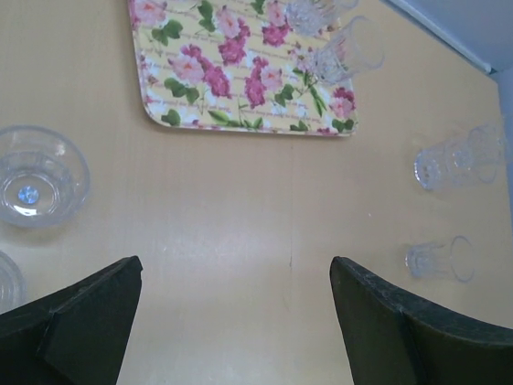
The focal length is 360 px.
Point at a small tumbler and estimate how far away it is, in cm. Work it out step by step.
Pixel: (444, 258)
Edges: (405, 259), (473, 259)
Size in pixels = 473 - 405 = 68 px
Actual size ≈ 9.4 cm
Distance = focal length × actual size / size in pixels = 360 × 9.4 / 68 = 49.8 cm
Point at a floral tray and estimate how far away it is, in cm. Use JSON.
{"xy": [223, 66], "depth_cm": 38.8}
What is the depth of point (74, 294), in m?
0.101
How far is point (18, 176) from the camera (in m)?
0.274
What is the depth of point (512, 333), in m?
0.069
